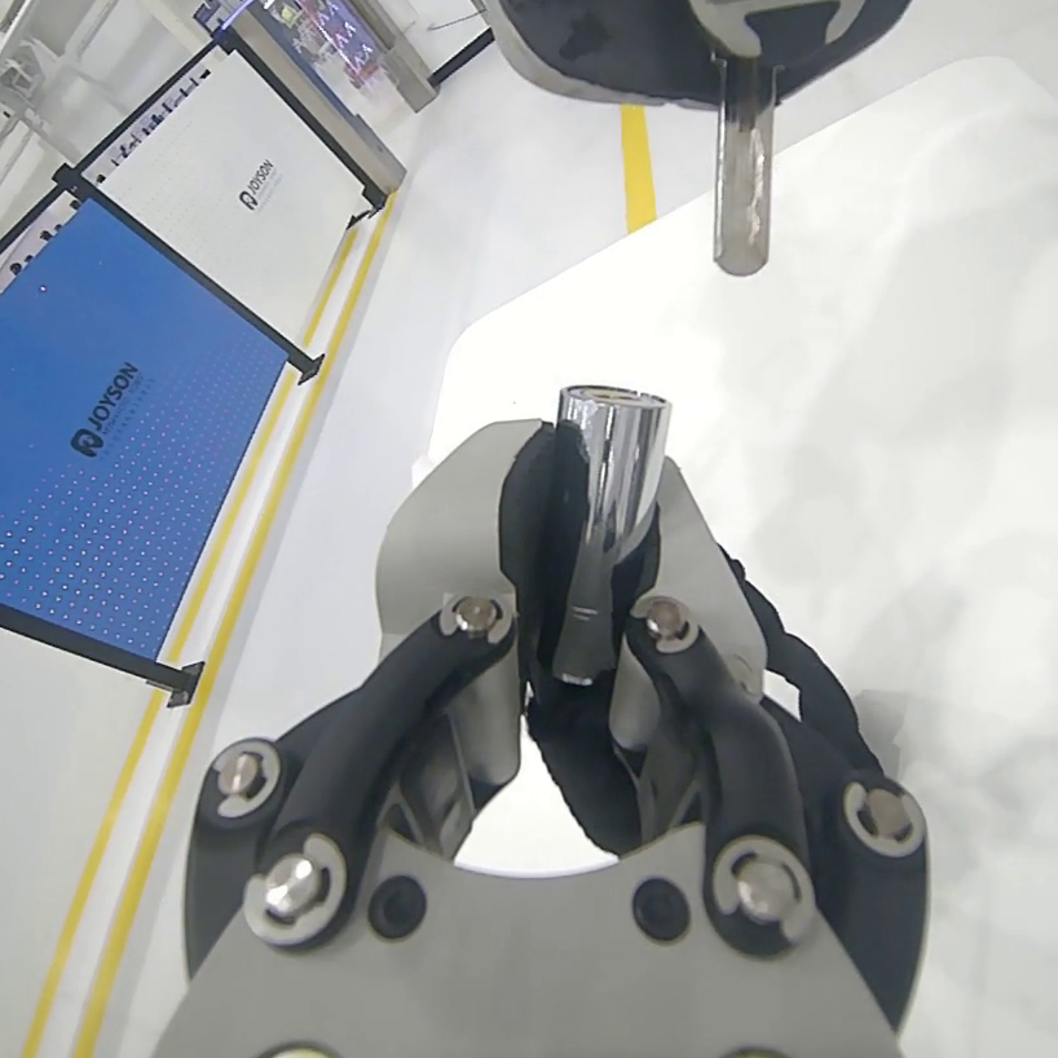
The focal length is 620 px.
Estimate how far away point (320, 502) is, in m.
2.159
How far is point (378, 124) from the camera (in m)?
4.656
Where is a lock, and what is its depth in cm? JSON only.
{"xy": [617, 452], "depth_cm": 9.9}
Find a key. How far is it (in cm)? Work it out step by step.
Location: (740, 192)
Edge pixels: (739, 276), (749, 60)
Size in the image = √((749 − 739)² + (276 − 60)²) = 216 px
Physical size ≈ 2.7 cm
Distance from the camera = focal length × physical size / size in the image = 620 × 2.7 / 216 = 7.8 cm
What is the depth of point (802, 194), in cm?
52.6
